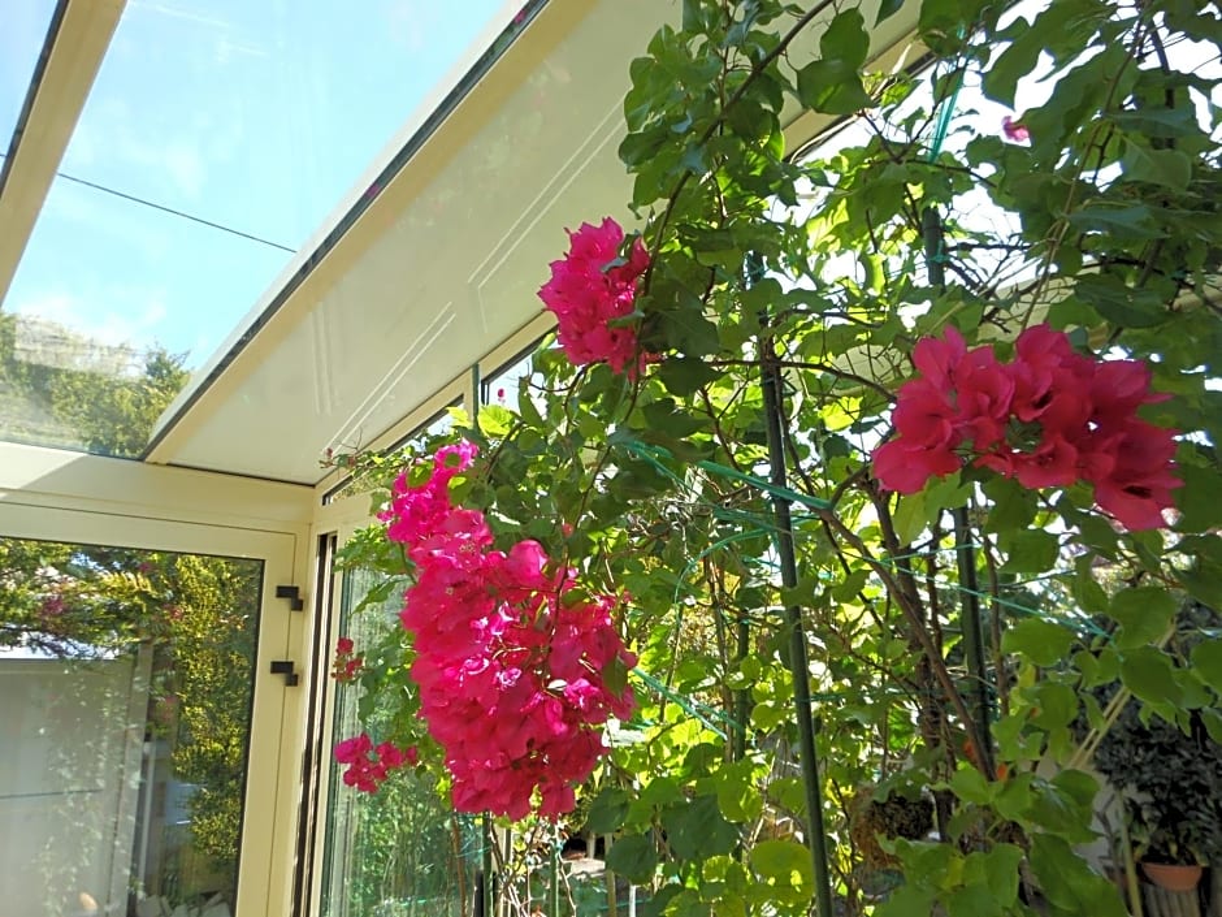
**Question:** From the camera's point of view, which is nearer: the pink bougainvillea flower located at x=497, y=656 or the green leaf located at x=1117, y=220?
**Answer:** The green leaf.

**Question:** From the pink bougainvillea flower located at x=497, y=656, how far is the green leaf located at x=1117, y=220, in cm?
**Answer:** 77.3 cm.

